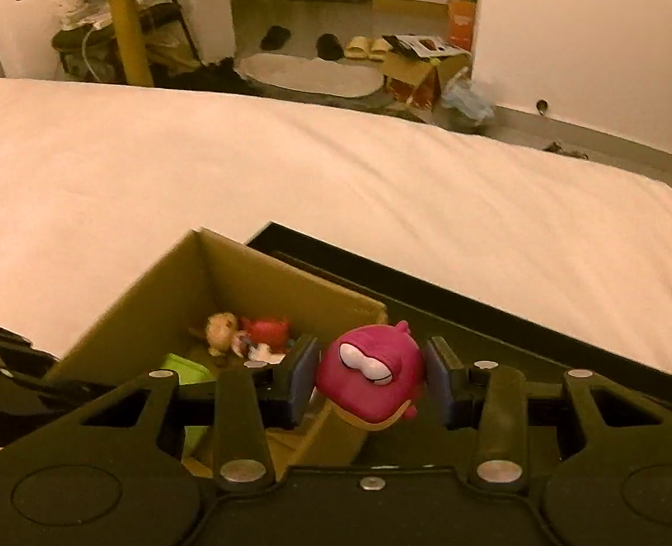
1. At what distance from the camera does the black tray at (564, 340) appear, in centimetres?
31.1 centimeters.
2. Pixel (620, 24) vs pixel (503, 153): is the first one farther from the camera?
Yes.
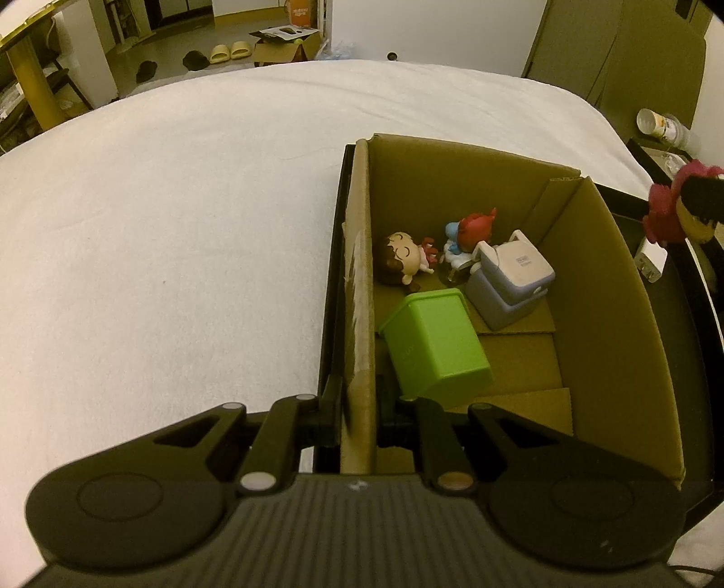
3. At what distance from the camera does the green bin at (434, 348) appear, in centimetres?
16.2 centimeters.
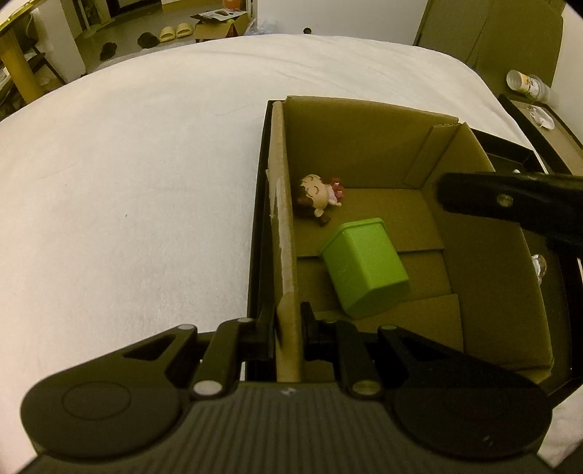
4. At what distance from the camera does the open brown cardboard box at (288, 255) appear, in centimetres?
11.4 centimeters.
